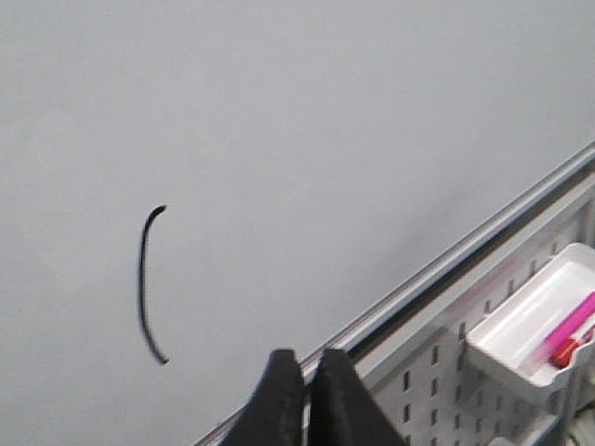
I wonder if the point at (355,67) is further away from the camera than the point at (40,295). Yes.
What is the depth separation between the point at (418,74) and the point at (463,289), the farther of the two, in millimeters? 144
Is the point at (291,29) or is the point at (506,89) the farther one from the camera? point at (506,89)
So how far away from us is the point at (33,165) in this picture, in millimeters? 251
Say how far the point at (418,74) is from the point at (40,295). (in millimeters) 255
